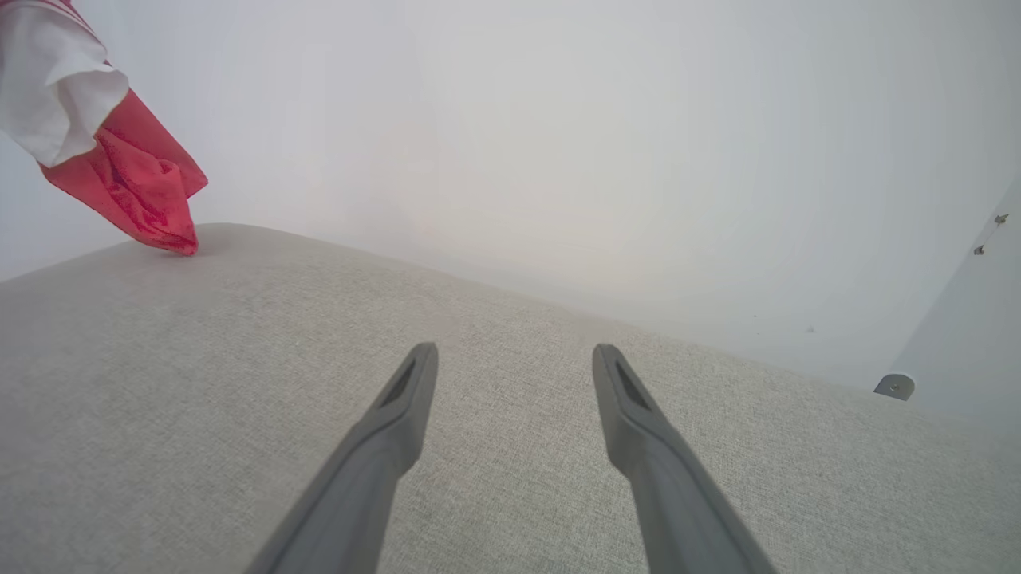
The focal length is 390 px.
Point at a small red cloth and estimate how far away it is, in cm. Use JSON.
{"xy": [136, 178], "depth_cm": 38.0}
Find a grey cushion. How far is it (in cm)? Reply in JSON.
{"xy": [196, 367], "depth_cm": 25.9}
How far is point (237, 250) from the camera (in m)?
0.444
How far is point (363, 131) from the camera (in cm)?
60.6
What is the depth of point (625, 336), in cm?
34.5
